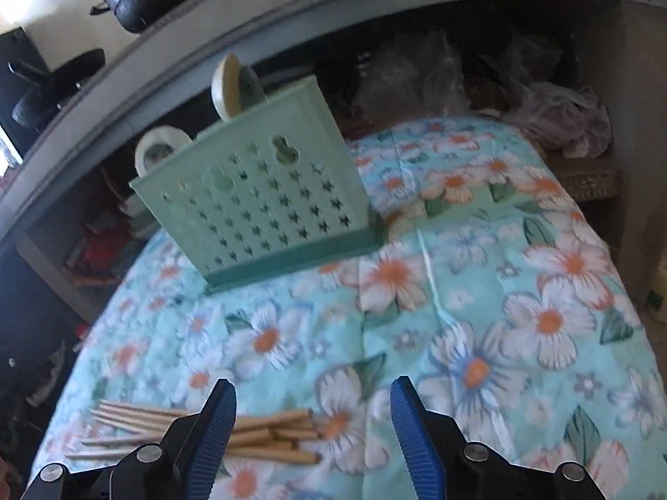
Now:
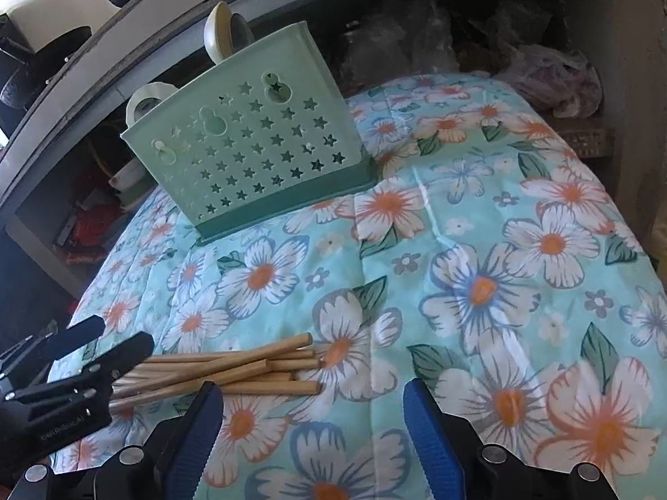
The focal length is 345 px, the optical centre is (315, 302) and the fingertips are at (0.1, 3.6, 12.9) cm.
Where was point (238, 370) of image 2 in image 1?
[243, 436]
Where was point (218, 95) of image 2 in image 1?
[226, 154]
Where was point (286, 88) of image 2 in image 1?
[294, 151]
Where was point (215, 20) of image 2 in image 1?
[222, 76]
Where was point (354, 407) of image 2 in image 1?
[348, 480]
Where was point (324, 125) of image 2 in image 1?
[331, 189]
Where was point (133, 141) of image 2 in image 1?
[142, 192]
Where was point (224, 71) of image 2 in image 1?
[232, 130]
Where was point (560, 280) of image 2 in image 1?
[552, 361]
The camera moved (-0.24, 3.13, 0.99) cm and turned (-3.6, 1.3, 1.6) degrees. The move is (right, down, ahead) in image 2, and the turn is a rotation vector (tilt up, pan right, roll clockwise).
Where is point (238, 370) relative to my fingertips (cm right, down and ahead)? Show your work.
Same point in image 1: (243, 436)
Lens distortion: too large to triangulate
Estimated depth ≈ 18.8 cm
Right of the camera ≈ -4.3 cm
Down from the camera ≈ 3.9 cm
From the fingertips = (right, down, depth) - fingertips = (-4.3, 3.9, 18.8) - (0.1, 3.6, 12.9) = (-4.4, 0.3, 5.9) cm
Is that point where the fingertips would close? no
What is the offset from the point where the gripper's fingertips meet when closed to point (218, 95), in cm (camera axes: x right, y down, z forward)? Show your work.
Same point in image 1: (226, 154)
Lens distortion: too large to triangulate
Estimated depth ≈ 21.6 cm
Right of the camera ≈ -7.2 cm
Down from the camera ≈ -15.4 cm
From the fingertips = (right, down, depth) - fingertips = (-7.2, -15.4, 21.6) - (0.1, 3.6, 12.9) = (-7.3, -19.0, 8.7) cm
Is that point where the fingertips would close? no
